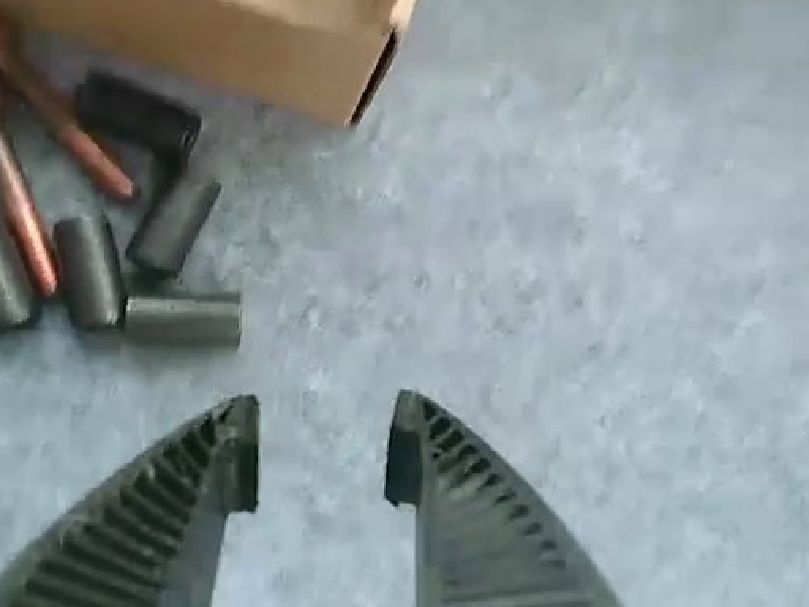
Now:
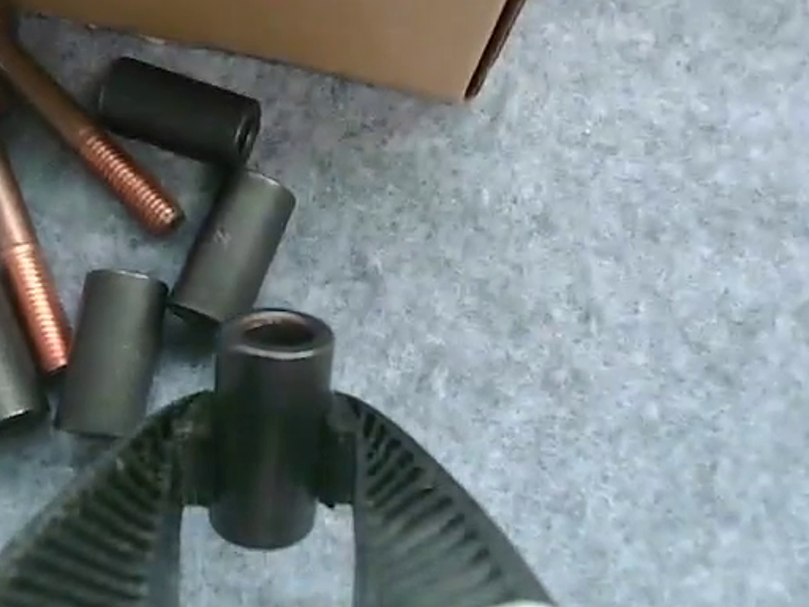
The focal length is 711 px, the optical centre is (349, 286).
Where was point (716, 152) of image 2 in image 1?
[525, 175]
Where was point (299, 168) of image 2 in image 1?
[226, 163]
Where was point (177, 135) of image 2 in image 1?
[139, 133]
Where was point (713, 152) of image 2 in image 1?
[523, 175]
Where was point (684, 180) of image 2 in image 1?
[500, 193]
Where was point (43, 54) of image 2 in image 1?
[40, 62]
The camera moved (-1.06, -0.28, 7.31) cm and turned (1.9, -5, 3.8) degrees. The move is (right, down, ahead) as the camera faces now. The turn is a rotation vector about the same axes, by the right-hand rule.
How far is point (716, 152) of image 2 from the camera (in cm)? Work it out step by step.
In image 1: (525, 175)
Lens distortion: small
Corrected for the turn = (525, 175) rotated by (-1.9, 5, -3.8) degrees = (584, 183)
Parallax in x = 584 - 716 = -132 px
Pixels from centre = 584 - 349 = 235 px
Depth = (focal length × move right - pixels from centre × move ahead) / parallax = (711 × (-1.06) - 235 × 7.31) / (-132) = (-753.66 - 1717.85) / (-132) = -2471.51 / (-132) = 18.7 cm
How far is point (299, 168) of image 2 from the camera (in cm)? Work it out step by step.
In image 1: (226, 163)
Lens distortion: small
Corrected for the turn = (226, 163) rotated by (-1.9, 5, -3.8) degrees = (283, 195)
Parallax in y = 195 - 168 = 27 px
Pixels from centre = 195 - 286 = -91 px
Depth = (focal length × move down - pixels from centre × move ahead) / parallax = (711 × (-0.28) - (-91) × 7.31) / 27 = (-199.08 - (-665.21)) / 27 = 466.13 / 27 = 17.3 cm
